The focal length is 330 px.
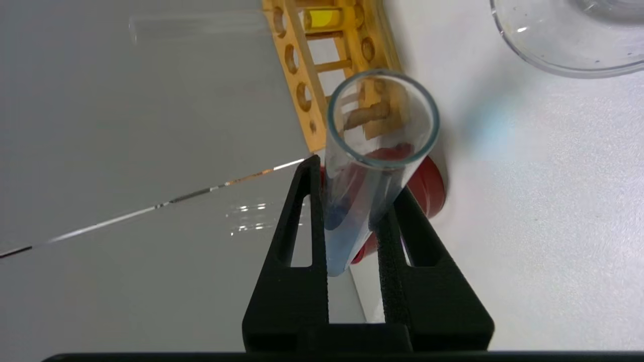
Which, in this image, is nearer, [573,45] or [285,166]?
[573,45]

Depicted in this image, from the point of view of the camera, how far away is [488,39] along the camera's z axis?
20.0 cm

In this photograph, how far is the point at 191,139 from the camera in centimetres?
40.7

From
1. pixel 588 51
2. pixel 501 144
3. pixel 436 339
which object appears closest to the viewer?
pixel 436 339

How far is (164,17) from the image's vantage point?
400mm

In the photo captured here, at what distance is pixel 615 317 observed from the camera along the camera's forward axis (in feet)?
0.613

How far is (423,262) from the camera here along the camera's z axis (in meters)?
0.088

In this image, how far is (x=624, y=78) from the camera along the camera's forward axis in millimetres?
151

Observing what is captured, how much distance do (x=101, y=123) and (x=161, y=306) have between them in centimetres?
22.4

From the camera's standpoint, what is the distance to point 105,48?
1.223 feet

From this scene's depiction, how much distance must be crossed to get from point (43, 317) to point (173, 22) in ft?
1.192

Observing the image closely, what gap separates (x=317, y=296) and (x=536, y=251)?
0.206 m

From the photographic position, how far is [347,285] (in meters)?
0.488

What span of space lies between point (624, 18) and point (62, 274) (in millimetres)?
490

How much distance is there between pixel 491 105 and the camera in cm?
21.2

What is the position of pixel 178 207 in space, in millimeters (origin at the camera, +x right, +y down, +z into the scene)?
(-172, 35, 397)

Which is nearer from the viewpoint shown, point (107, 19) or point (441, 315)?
point (441, 315)

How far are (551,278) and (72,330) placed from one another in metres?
0.452

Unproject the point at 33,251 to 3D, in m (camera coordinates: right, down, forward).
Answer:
(-0.298, 0.076, 0.336)

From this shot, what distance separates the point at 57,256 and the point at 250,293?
218mm

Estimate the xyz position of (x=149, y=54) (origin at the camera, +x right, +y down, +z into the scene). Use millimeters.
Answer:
(-206, -151, 391)

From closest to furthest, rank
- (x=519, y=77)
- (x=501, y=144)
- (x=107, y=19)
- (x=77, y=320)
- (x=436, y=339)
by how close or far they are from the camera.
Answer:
(x=436, y=339), (x=519, y=77), (x=501, y=144), (x=77, y=320), (x=107, y=19)

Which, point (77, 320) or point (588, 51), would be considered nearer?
point (588, 51)
